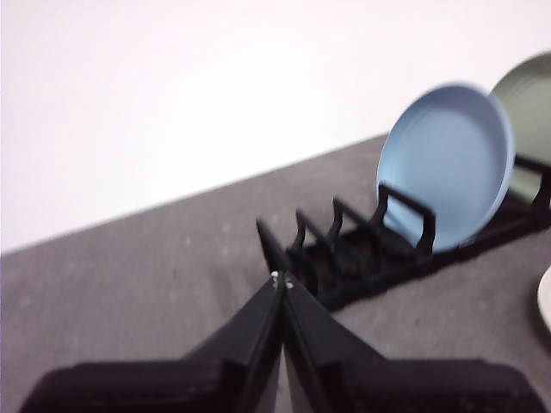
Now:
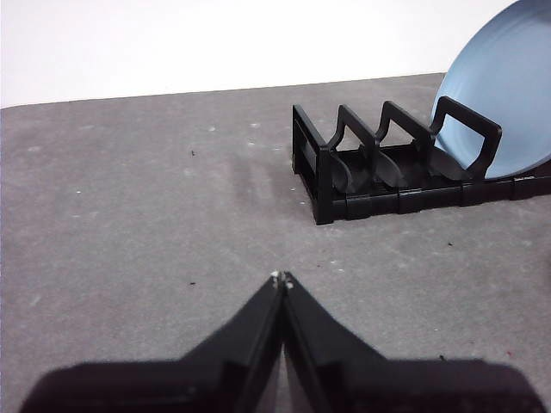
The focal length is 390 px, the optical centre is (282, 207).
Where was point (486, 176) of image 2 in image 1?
[434, 250]
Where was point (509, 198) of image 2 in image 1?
[460, 258]
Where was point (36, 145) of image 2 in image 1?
[26, 296]
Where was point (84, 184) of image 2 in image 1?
[80, 331]
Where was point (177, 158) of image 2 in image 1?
[161, 281]
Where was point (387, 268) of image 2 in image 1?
hidden
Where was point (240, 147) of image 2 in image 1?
[217, 256]
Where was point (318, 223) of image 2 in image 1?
hidden
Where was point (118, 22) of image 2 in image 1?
[83, 159]
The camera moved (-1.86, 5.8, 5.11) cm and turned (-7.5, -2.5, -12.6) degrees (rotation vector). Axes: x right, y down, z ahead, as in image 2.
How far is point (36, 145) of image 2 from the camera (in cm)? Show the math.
Match in image 1: (26, 296)
Lens distortion: small
Without the rotation = (26, 296) rotated by (7.5, 2.5, 12.6) degrees = (45, 189)
Shift in y = 189 - 145 = 44 px
Pixels from centre = 189 - 207 = -18 px
Depth = (focal length * move down - pixels from centre * move ahead) / shift = (390 * 5.8 - (-18) * 5.11) / 44 = (2262 - (-91.98)) / 44 = 2353.98 / 44 = 53.5 cm
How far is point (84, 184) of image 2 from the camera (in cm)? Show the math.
Match in image 1: (80, 331)
Lens distortion: small
Without the rotation = (80, 331) rotated by (7.5, 2.5, 12.6) degrees = (90, 233)
Shift in y = 233 - 184 = 49 px
Pixels from centre = 233 - 207 = 26 px
Depth = (focal length * move down - pixels from centre * move ahead) / shift = (390 * 5.8 - 26 * 5.11) / 49 = (2262 - 132.86) / 49 = 2129.14 / 49 = 43.5 cm
